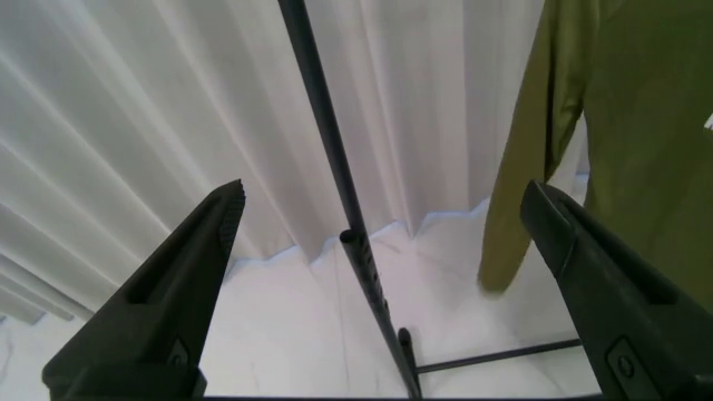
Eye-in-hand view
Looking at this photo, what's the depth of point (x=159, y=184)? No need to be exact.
Roughly 110 cm from the viewpoint.
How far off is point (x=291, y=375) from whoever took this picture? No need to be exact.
About 110 cm.
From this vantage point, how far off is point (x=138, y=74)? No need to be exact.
86 cm or so.
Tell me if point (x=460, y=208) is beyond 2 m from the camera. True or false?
false
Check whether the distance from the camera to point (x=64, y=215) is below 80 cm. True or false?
false
